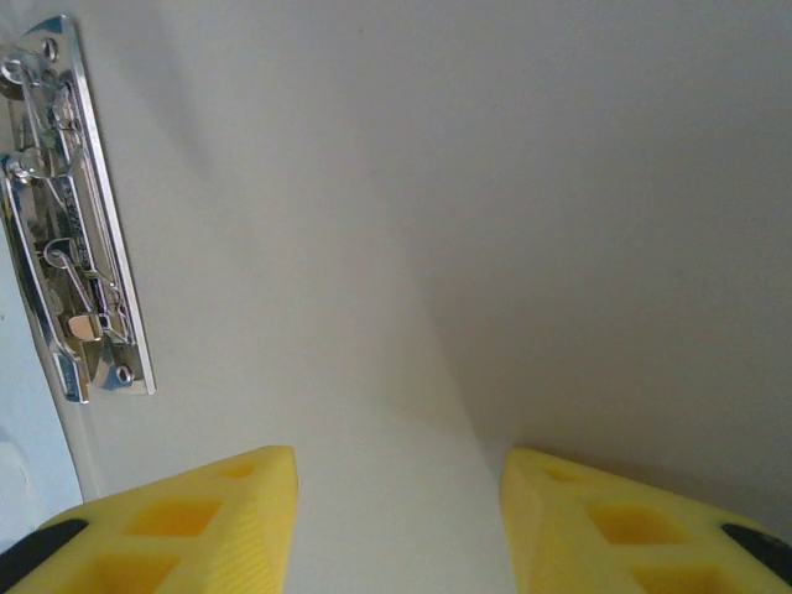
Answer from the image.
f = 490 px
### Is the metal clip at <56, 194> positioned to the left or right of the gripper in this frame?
Pretty sure it's left.

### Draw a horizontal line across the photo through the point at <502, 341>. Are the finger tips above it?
No.

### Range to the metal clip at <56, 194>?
Its depth is about 13.7 cm.

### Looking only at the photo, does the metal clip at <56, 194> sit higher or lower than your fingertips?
In the photo, the metal clip at <56, 194> appears higher than the fingertips.

